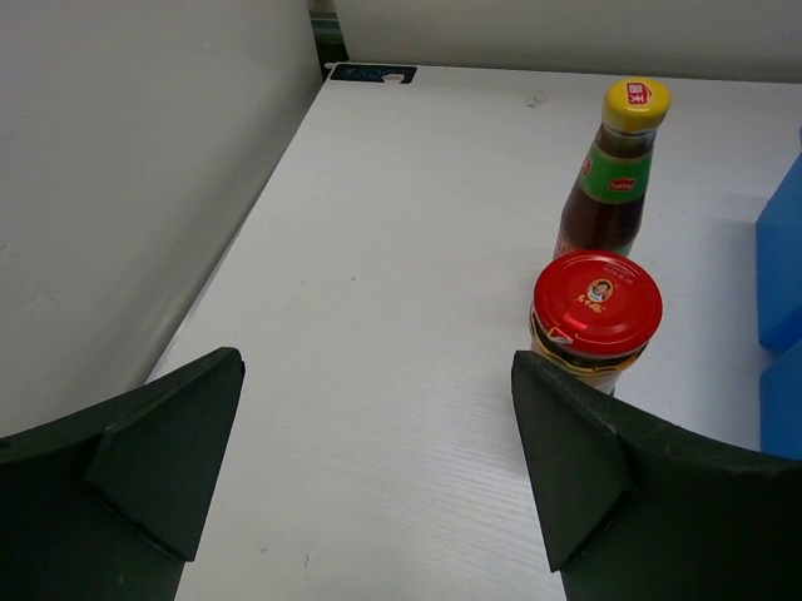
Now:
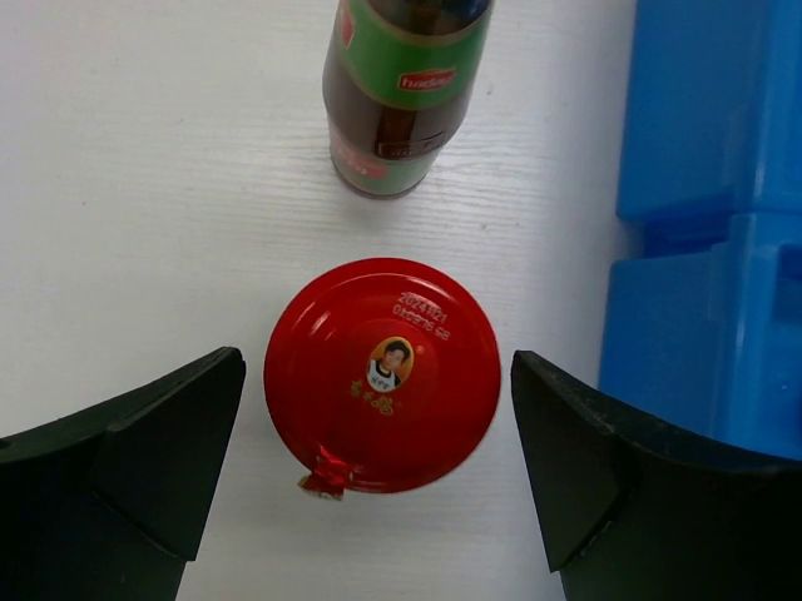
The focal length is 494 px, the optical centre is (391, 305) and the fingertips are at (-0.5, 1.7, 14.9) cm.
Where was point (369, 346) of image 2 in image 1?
[588, 281]
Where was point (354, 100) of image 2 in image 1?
[583, 211]
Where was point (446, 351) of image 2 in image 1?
[630, 288]
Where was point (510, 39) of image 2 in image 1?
[667, 237]
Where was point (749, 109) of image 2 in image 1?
out of view
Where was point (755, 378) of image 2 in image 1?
out of view
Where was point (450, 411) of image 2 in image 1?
[632, 315]
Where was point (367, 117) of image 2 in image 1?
[590, 218]
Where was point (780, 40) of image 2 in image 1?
out of view
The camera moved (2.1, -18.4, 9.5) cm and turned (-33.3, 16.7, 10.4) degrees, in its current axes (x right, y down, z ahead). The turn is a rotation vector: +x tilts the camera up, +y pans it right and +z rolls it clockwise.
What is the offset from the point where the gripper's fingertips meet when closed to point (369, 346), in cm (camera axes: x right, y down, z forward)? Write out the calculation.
Same point in image 1: (588, 281)
Lens distortion: small
Without the rotation = (588, 281) rotated by (33.3, -16.7, -10.4) degrees = (421, -71)
Disparity in y = -71 - 346 = -417 px
Pixels from centre = -71 - 305 = -376 px
Depth = (focal length * move down - pixels from centre * move ahead) / disparity = (494 * (-18.4) - (-376) * 9.5) / (-417) = (-9089.6 - (-3572)) / (-417) = -5517.6 / (-417) = 13.2 cm
Right of the camera = (x - centre x) * depth / focal length = (369 - 391) * 13.2 / 494 = -0.6 cm
Down from the camera = (y - centre y) * depth / focal length = (346 - 305) * 13.2 / 494 = 1.1 cm
Offset = (right, down, depth) - fingertips = (-0.6, 1.1, 13.2) - (-0.5, 1.7, 14.9) = (-0.1, -0.6, -1.7) cm
Between the fingers? maybe
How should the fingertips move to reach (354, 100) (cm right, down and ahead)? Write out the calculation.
Same point in image 1: (583, 211)
Lens distortion: small
Without the rotation = (583, 211) rotated by (33.3, -16.7, -10.4) degrees = (410, -184)
Disparity in y = -184 - 100 = -284 px
Pixels from centre = -184 - 305 = -489 px
Depth = (focal length * move down - pixels from centre * move ahead) / disparity = (494 * (-18.4) - (-489) * 9.5) / (-284) = (-9089.6 - (-4645.5)) / (-284) = -4444.1 / (-284) = 15.6 cm
Right of the camera = (x - centre x) * depth / focal length = (354 - 391) * 15.6 / 494 = -1.2 cm
Down from the camera = (y - centre y) * depth / focal length = (100 - 305) * 15.6 / 494 = -6.5 cm
Offset = (right, down, depth) - fingertips = (-1.2, -6.5, 15.6) - (-0.5, 1.7, 14.9) = (-0.7, -8.2, 0.7) cm
Between the fingers? no
